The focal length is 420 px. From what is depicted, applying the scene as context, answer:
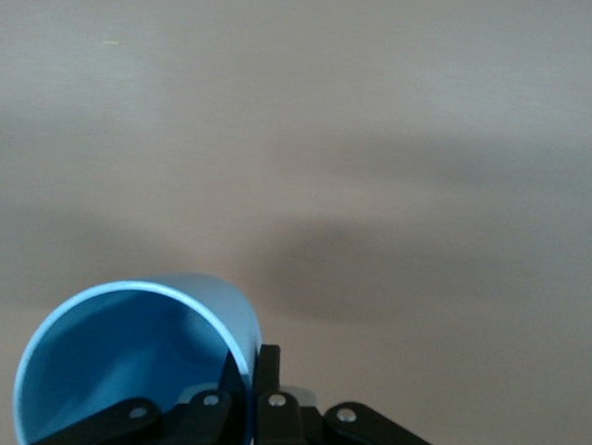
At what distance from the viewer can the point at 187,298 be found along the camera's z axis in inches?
5.77

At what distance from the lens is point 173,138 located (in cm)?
30.3

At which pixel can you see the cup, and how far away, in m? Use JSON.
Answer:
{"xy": [137, 367], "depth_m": 0.195}

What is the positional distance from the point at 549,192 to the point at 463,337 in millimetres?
135

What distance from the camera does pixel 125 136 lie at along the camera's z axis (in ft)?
0.987

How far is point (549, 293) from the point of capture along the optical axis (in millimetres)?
352

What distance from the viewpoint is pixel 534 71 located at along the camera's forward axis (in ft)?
1.007

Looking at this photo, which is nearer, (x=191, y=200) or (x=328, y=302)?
(x=191, y=200)

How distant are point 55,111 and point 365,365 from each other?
315 mm

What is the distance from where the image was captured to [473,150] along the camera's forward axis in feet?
1.045

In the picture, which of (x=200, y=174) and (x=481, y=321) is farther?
(x=481, y=321)

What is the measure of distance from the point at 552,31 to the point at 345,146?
16.4cm

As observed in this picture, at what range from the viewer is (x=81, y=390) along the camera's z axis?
165mm

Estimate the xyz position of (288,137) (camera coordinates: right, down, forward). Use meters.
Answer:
(-0.006, -0.062, 0.308)

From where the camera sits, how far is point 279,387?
0.434 feet

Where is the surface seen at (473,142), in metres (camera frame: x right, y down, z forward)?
(0.133, -0.060, 0.317)

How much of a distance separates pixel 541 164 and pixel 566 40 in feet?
0.287

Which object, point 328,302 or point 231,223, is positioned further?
point 328,302
